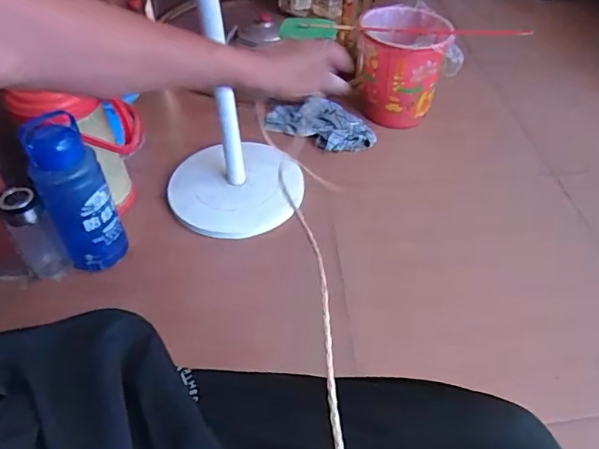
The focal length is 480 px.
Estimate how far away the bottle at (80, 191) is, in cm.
85.2
